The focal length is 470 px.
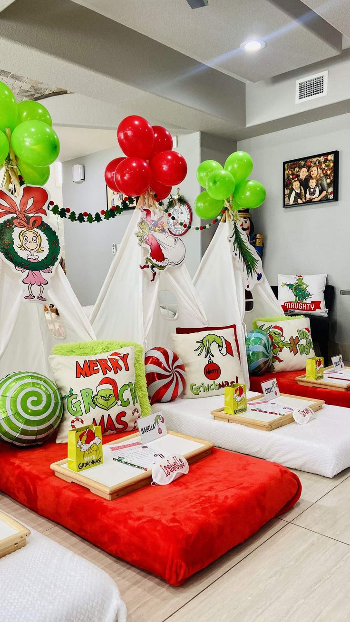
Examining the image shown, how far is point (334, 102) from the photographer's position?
490 cm

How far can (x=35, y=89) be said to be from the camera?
536 centimetres

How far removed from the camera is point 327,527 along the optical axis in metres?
1.93

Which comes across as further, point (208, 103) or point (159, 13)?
point (208, 103)

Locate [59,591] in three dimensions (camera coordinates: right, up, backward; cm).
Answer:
(-32, -77, -128)

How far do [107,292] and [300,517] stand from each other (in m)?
2.04

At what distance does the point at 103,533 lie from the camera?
69.0 inches

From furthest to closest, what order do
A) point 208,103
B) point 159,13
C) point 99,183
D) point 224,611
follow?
point 99,183, point 208,103, point 159,13, point 224,611

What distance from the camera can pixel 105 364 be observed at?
255cm

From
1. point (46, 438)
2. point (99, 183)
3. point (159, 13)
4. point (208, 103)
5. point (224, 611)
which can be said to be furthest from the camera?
point (99, 183)

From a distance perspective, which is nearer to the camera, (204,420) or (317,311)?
(204,420)

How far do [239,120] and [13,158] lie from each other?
3749mm

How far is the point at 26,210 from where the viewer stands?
8.79 feet

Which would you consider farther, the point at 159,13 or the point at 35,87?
the point at 35,87

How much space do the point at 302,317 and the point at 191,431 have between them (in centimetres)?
183

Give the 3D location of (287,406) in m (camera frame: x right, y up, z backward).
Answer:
(0.69, -0.58, -2.85)

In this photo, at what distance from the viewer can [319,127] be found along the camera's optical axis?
5.48 metres

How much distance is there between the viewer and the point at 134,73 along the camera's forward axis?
174 inches

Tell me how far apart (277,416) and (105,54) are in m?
3.44

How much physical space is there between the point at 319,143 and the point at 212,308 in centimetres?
286

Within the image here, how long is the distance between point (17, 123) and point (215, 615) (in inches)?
102

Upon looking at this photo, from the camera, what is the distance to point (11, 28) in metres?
3.54

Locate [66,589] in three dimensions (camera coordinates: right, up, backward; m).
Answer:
(-0.30, -0.77, -1.29)
